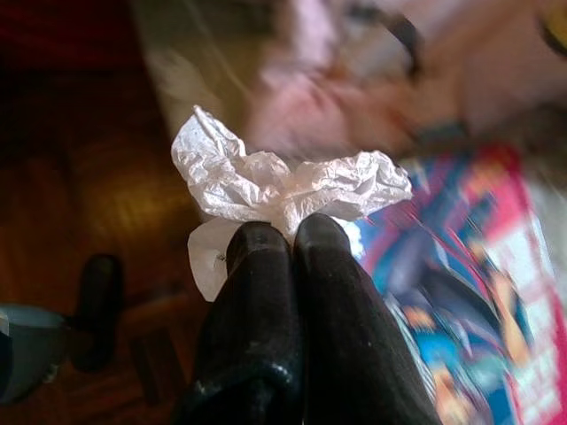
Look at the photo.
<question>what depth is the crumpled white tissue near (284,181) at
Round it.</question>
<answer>about 0.10 m</answer>
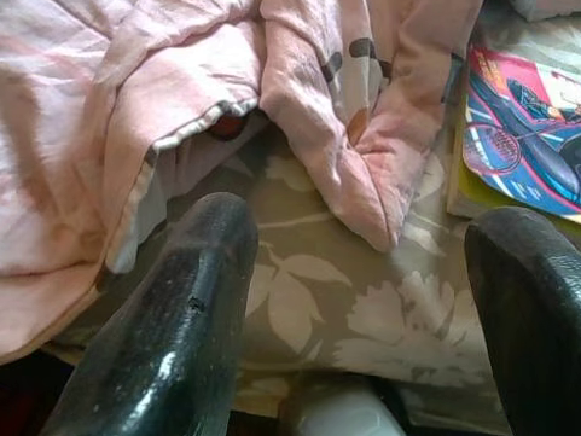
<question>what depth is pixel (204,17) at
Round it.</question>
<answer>about 0.27 m</answer>
